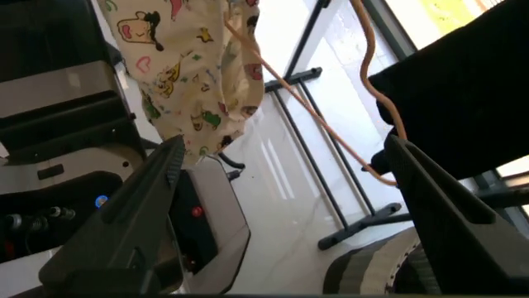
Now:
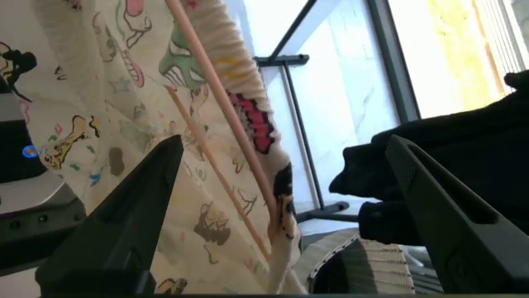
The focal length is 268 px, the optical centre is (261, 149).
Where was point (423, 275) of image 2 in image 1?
hidden
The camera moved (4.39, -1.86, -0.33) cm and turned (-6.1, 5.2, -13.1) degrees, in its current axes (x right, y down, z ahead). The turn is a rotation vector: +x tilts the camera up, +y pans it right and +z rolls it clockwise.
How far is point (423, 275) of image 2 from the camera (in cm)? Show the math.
Same point in image 1: hidden, so can't triangulate
Depth ≈ 112.9 cm
